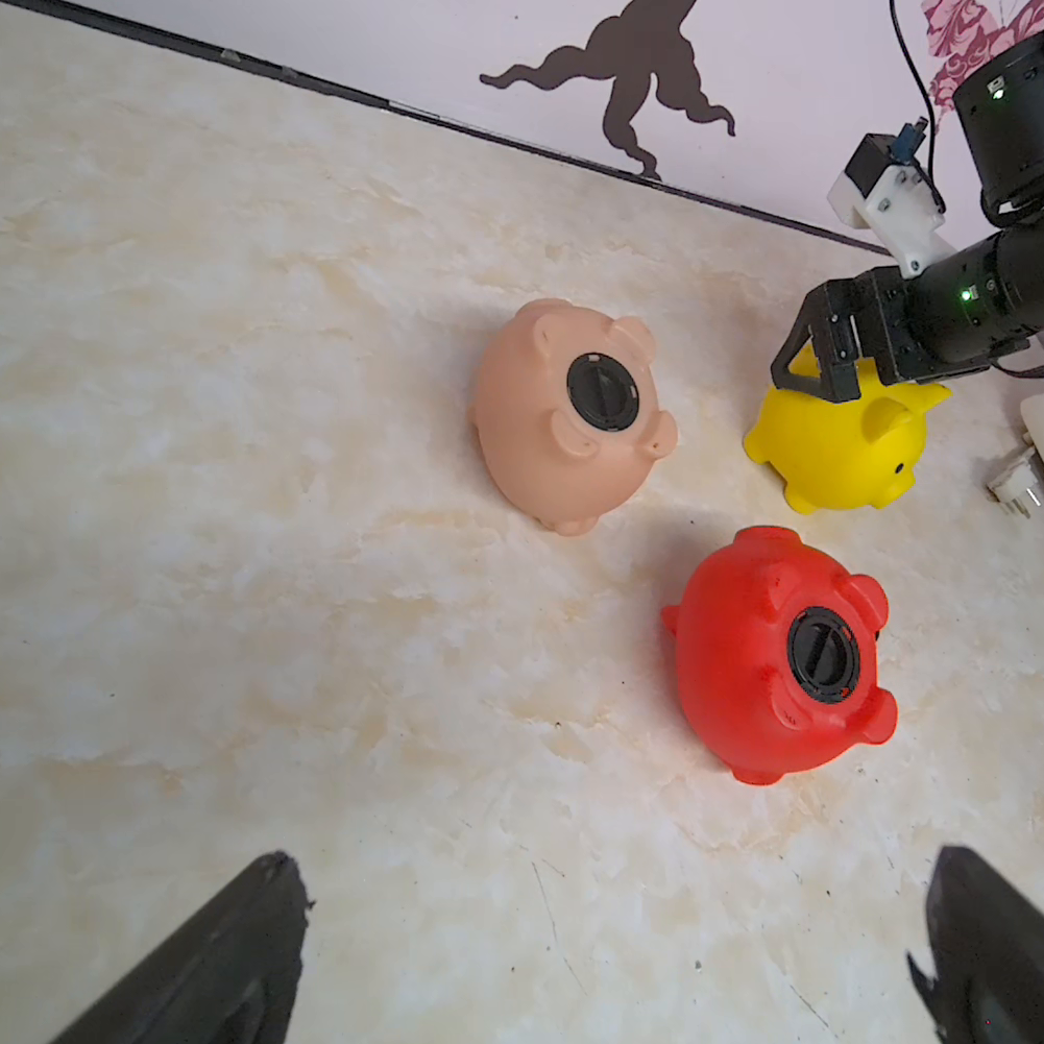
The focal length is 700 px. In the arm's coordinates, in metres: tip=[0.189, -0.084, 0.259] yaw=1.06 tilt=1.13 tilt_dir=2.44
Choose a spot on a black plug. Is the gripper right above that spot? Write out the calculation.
Black plug: pixel (603, 391)
Going straight down, the gripper lands at: (385, 990)
Gap right in the picture ≈ 0.058 m
Gap up in the picture ≈ 0.244 m
Picture right, in the arm's axes = (cos(yaw), sin(yaw)) = (cos(1.06), sin(1.06)) = (0.489, 0.872)
Picture up, in the arm's axes = (-sin(yaw), cos(yaw)) = (-0.872, 0.489)
Move = gap right · picture right + gap up · picture up = 0.058 · (0.489, 0.872) + 0.244 · (-0.872, 0.489) = (-0.184, 0.170) m
Target = tip + move = (0.189, -0.084) + (-0.184, 0.170) = (0.005, 0.086) m
Distance to move = √((-0.184)² + 0.170²) = 0.251 m
Lined up (within 0.02 m)? 0.251 ≥ 0.02, so no
